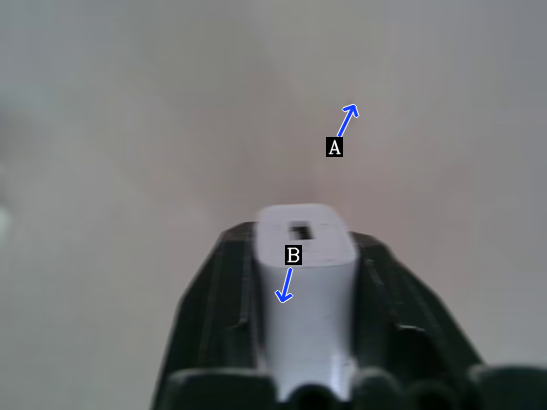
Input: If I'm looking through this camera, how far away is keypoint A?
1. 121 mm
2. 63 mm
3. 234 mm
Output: 1. 121 mm
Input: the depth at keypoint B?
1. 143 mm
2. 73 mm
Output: 2. 73 mm
